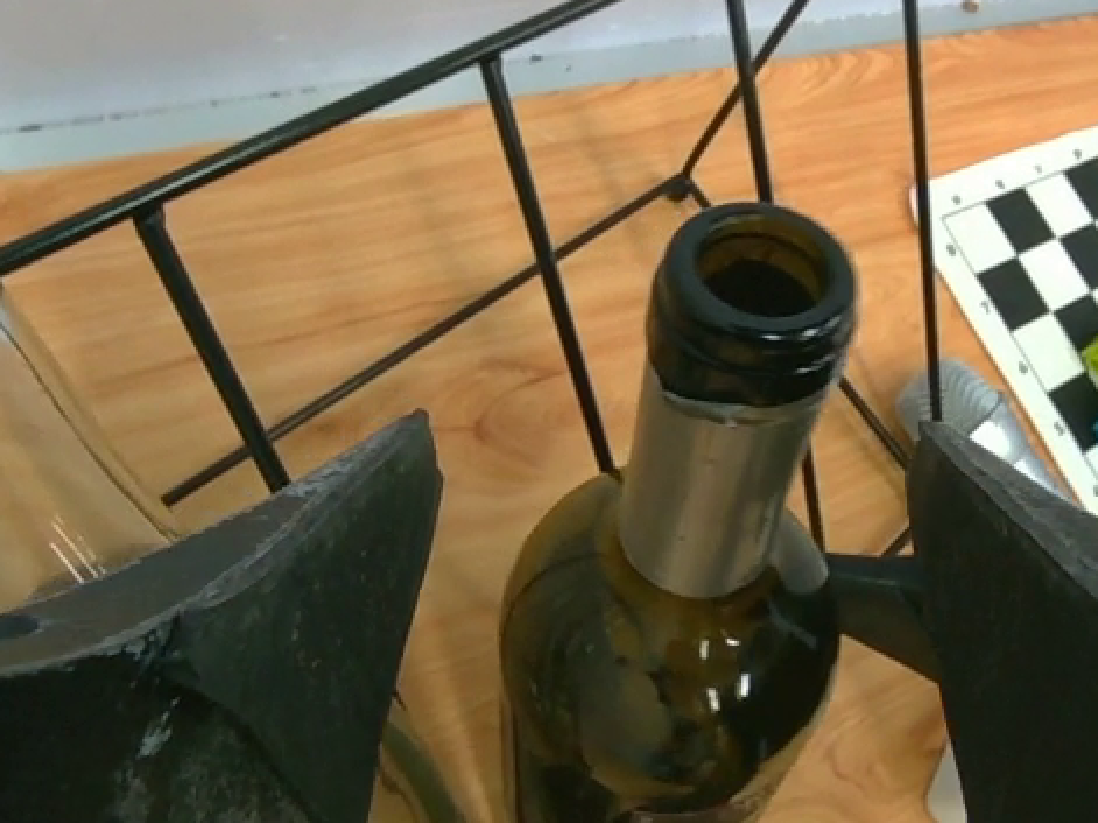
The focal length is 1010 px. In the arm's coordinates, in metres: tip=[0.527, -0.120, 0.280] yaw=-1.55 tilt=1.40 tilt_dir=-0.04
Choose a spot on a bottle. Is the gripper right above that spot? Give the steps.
Bottle: at (665, 623)
Going straight down, the gripper lands at: (671, 437)
Offset right in the image ≈ 0.016 m
Offset up in the image ≈ -0.016 m
Image right, in the arm's axes = (cos(yaw), sin(yaw)) = (cos(-1.55), sin(-1.55)) = (0.021, -1.000)
Image up, in the arm's axes = (-sin(yaw), cos(yaw)) = (1.000, 0.021)
Move = offset right × image right + offset up × image up = 0.016 × (0.021, -1.000) + (-0.016) × (1.000, 0.021) = (-0.016, -0.016) m
Target = tip + move = (0.527, -0.120) + (-0.016, -0.016) = (0.511, -0.136) m
Distance to move = √((-0.016)² + (-0.016)²) = 0.023 m
Lined up (within 0.02 m)? 0.023 ≥ 0.02, so no
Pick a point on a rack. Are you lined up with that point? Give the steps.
Rack: at (136, 210)
Going straight down, the gripper lands at: (671, 437)
Offset right in the image ≈ -0.091 m
Offset up in the image ≈ 0.053 m
Image right, in the arm's axes = (cos(yaw), sin(yaw)) = (cos(-1.55), sin(-1.55)) = (0.021, -1.000)
Image up, in the arm's axes = (-sin(yaw), cos(yaw)) = (1.000, 0.021)
Move = offset right × image right + offset up × image up = -0.091 × (0.021, -1.000) + 0.053 × (1.000, 0.021) = (0.051, 0.092) m
Target = tip + move = (0.527, -0.120) + (0.051, 0.092) = (0.578, -0.028) m
Distance to move = √(0.051² + 0.092²) = 0.105 m
Lined up (within 0.02 m)? 0.105 ≥ 0.02, so no
